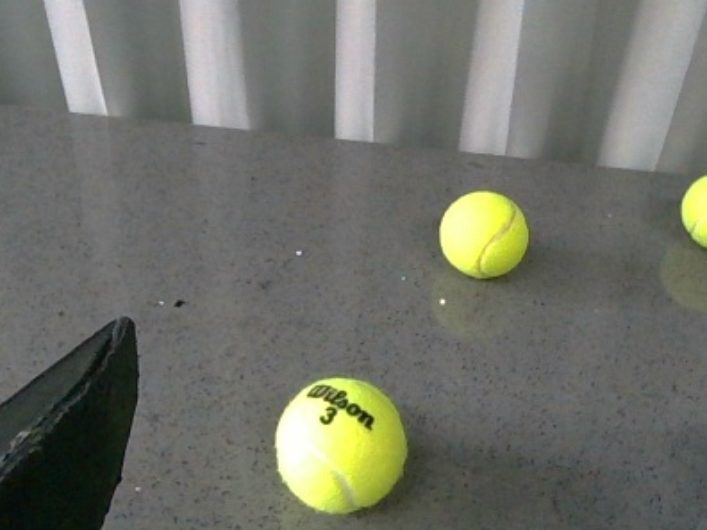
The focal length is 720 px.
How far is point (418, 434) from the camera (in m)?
0.423
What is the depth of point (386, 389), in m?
0.451
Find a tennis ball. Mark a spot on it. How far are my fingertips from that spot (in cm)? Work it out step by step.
Where the fingertips would meet: pixel (420, 350), depth ≈ 10.2 cm
Tennis ball: pixel (341, 439), depth ≈ 34.6 cm
Forward = object depth - fingertip depth = 34.6 - 10.2 = 24.4 cm
Right of the fingertips ≈ -1.7 cm
Down from the fingertips ≈ 9.5 cm
Distance = √(forward² + right² + down²) = √(24.4² + (-1.7)² + 9.5²) = 26.2 cm
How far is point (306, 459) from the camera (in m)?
0.347
